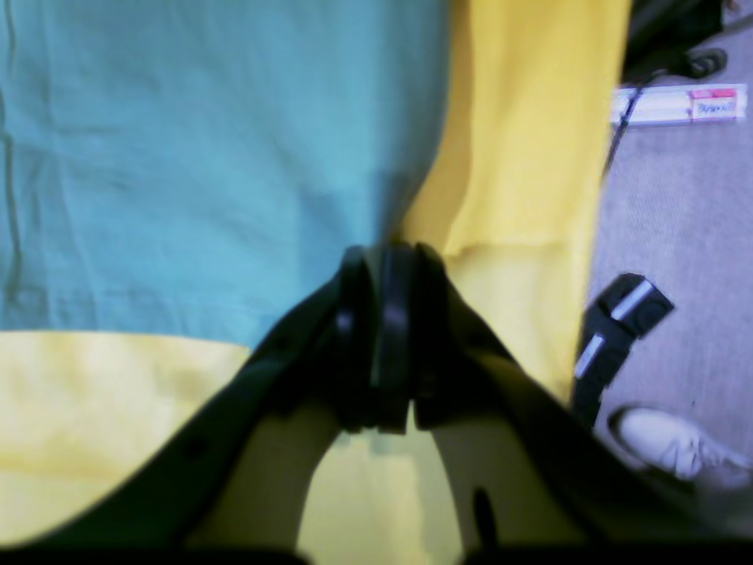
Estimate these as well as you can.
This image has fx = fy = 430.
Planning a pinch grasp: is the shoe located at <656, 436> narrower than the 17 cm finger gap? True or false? True
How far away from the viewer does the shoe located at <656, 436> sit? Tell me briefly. Along the camera's viewing axis, the shoe located at <656, 436> is 88.9 cm out.
